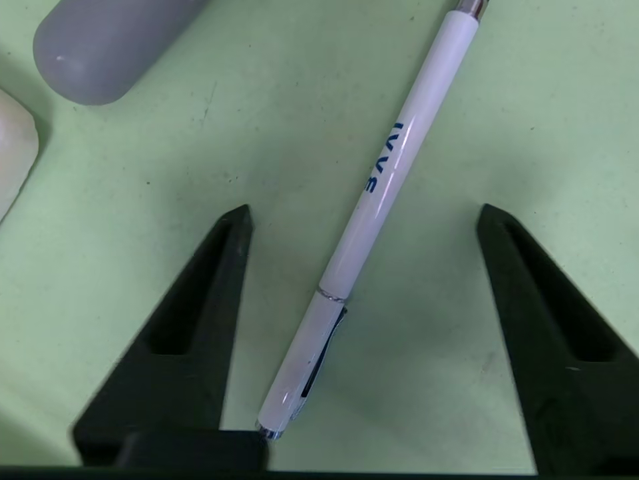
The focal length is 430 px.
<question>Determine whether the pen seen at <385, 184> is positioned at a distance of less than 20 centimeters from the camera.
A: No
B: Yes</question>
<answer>B: Yes</answer>
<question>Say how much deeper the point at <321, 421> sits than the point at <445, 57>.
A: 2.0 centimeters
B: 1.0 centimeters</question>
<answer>A: 2.0 centimeters</answer>
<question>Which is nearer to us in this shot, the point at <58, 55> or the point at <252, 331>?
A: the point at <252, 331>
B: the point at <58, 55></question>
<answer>B: the point at <58, 55></answer>
